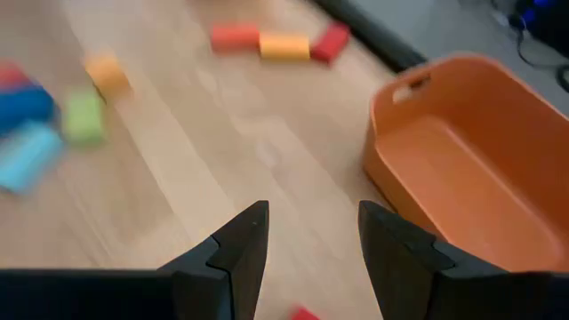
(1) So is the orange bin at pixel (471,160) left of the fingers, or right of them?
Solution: right
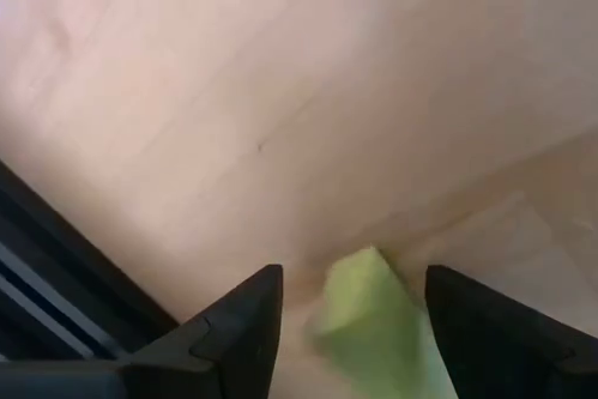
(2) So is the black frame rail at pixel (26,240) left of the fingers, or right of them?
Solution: left
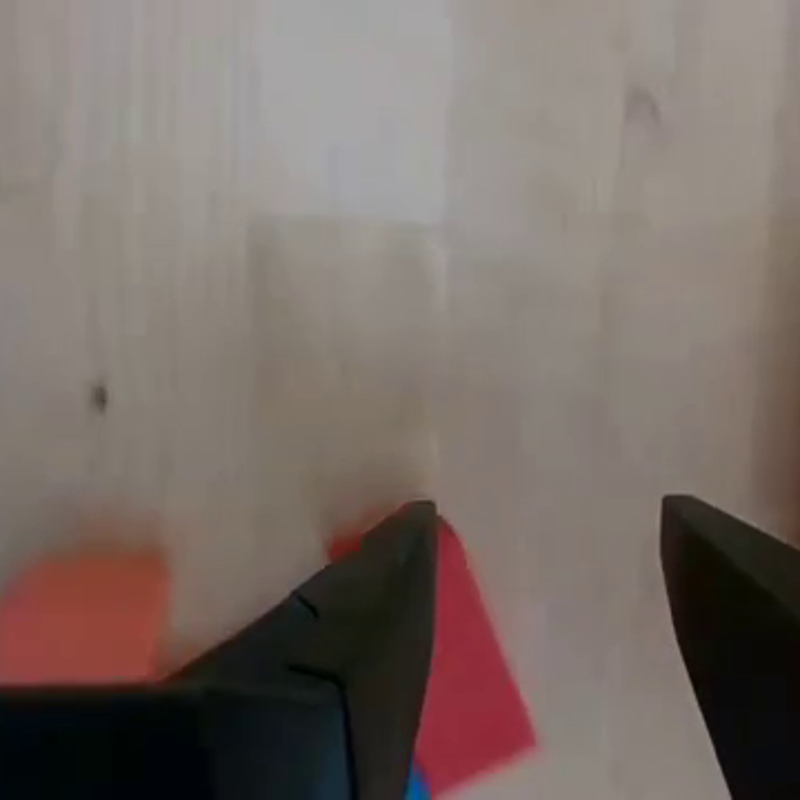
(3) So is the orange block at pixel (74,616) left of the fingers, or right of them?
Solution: left
